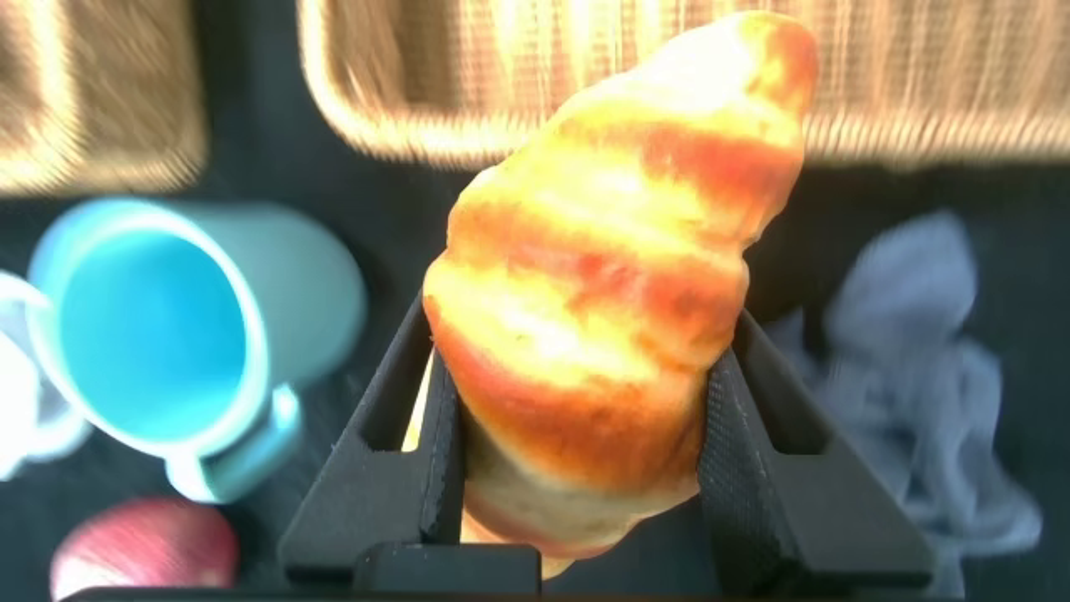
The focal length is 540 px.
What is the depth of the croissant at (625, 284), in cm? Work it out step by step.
Actual size ≈ 4.9 cm
Endpoints: (449, 228), (736, 320)
Size in the image = √((736 - 449)² + (320 - 228)²) = 301 px
Depth = focal length × actual size / size in the image = 540 × 4.9 / 301 = 8.8 cm
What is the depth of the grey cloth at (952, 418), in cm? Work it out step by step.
Actual size ≈ 12.7 cm
Endpoints: (856, 264), (1031, 545)
Size in the image = √((1031 - 856)² + (545 - 264)²) = 331 px
Depth = focal length × actual size / size in the image = 540 × 12.7 / 331 = 20.7 cm
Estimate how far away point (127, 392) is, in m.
0.187
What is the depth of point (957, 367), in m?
0.206
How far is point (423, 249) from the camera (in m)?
0.251
